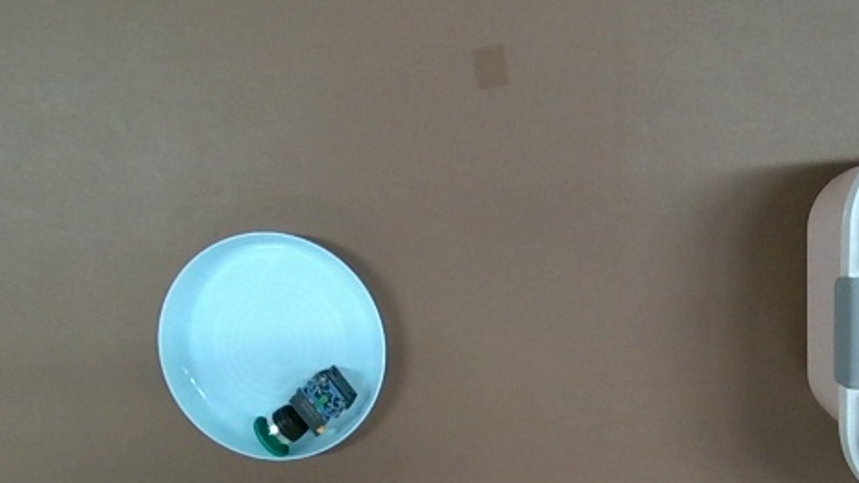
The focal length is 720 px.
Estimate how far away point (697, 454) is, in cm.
58.0
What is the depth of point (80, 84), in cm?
55.8
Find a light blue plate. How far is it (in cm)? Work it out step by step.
Location: (243, 326)
Edge pixels: (188, 262), (356, 430)
Span in the image = √((356 - 188)² + (430 - 262)²) = 238 px
Actual span ≈ 18.6 cm
Depth = focal length · actual span / span in the image = 720 · 18.6 / 238 = 56.3 cm
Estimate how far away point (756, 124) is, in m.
0.532
